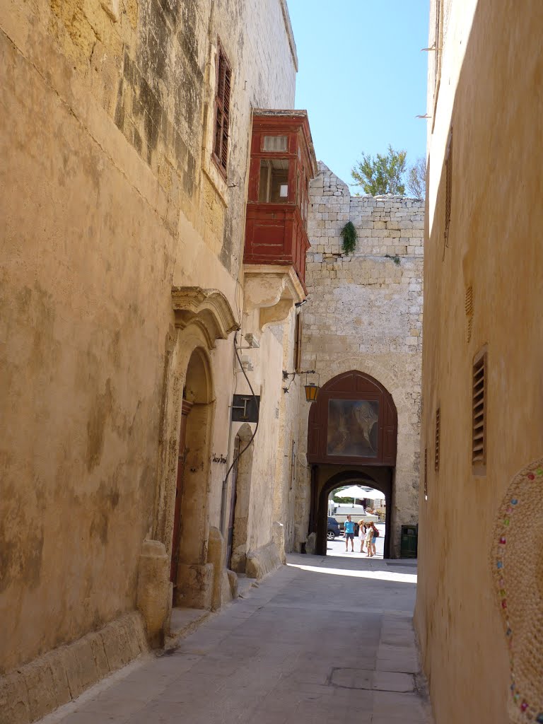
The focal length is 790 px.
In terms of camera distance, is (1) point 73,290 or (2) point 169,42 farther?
(2) point 169,42

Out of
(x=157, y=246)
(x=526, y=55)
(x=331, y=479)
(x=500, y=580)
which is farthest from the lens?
(x=331, y=479)

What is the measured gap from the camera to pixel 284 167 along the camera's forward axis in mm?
12234

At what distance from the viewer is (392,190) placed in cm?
3228

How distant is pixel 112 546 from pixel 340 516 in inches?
1404

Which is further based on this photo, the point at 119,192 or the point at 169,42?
the point at 169,42

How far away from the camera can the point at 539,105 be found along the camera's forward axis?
8.32 feet

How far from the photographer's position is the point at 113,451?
6535 mm

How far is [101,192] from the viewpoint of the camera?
6.06m

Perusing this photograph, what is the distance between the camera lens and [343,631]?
30.0 ft

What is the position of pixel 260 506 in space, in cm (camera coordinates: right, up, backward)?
(-20, -261, -1431)

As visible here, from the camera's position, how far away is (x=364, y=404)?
21312mm

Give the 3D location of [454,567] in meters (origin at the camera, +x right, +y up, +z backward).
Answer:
(1.04, -1.17, -4.50)

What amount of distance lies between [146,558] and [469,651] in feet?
13.8

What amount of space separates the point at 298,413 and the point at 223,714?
16.2 metres

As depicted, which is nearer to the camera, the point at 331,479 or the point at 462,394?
the point at 462,394

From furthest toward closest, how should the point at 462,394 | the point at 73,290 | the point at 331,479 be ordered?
1. the point at 331,479
2. the point at 73,290
3. the point at 462,394

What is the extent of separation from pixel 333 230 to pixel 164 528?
51.0 ft

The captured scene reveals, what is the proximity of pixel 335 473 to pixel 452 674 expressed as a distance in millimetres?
20157

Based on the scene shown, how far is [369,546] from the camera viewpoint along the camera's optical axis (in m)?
24.0

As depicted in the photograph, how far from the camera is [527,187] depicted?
2.68 meters

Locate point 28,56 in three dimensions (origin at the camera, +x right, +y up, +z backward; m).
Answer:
(-1.48, 1.86, -4.83)

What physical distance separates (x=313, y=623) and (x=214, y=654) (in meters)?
2.37
